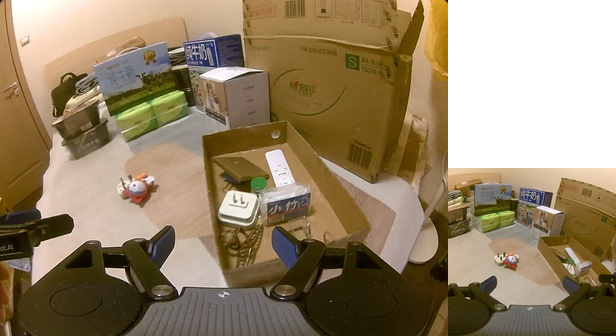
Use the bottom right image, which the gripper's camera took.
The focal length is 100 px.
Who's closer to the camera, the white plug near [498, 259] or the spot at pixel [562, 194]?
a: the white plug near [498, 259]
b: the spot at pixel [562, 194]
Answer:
a
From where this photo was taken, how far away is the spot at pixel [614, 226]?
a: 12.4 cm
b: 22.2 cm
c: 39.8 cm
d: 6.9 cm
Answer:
c
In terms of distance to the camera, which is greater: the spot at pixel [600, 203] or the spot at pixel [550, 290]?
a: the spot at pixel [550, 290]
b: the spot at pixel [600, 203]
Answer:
b
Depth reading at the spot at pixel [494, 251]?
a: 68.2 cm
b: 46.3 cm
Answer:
b
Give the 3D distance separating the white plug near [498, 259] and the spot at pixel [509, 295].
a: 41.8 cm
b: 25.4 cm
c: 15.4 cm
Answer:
c
